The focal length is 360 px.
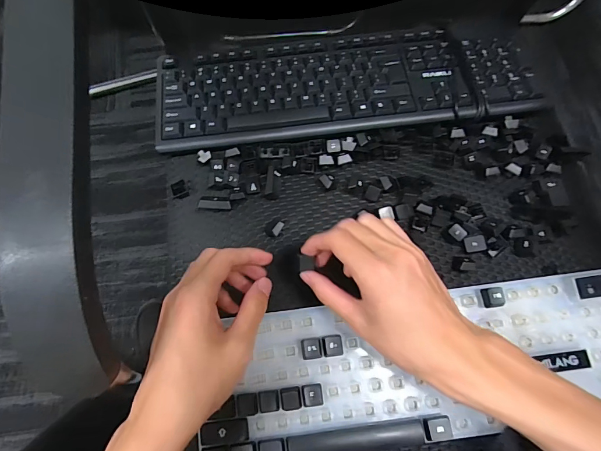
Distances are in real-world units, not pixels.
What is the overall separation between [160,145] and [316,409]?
0.310 m

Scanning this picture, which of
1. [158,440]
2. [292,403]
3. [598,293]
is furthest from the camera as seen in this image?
[598,293]

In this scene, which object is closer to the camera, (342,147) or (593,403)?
(593,403)

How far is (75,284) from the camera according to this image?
181mm

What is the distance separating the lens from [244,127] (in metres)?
0.389

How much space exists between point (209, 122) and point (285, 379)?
27.5 cm

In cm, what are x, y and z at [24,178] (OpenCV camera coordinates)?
(-14.8, -2.5, 18.3)

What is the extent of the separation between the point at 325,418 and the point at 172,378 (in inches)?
5.99

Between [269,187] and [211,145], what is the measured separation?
0.270 feet

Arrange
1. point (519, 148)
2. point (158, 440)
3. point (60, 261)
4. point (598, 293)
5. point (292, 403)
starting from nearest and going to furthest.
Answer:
point (60, 261) < point (158, 440) < point (292, 403) < point (598, 293) < point (519, 148)

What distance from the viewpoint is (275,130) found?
389 mm

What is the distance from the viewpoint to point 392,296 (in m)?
0.247

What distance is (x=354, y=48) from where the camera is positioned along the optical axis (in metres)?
0.433

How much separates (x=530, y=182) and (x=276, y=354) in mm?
326

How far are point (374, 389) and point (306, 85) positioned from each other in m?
0.324

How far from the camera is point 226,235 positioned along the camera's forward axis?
0.377m

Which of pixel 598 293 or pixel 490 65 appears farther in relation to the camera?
pixel 490 65

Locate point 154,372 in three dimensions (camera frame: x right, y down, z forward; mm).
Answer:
(-98, 97, 231)

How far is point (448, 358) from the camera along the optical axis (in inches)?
9.70

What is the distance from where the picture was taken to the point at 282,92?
1.328 feet

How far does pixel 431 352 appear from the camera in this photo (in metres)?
0.249

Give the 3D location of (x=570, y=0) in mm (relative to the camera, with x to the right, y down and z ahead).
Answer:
(719, -602, 984)
